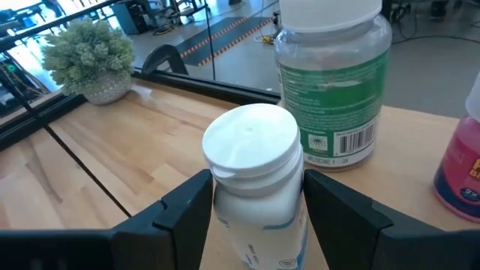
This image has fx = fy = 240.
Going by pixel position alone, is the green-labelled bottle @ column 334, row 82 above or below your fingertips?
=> above
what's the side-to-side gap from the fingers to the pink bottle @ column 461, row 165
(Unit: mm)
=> right 102 mm
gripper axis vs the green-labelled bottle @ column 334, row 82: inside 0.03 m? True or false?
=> false
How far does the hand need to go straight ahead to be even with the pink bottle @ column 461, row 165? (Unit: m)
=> 0.013 m
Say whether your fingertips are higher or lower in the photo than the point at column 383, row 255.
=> higher
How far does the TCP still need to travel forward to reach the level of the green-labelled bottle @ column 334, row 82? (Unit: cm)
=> 3.2 cm
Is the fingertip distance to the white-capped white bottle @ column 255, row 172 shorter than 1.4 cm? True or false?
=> false
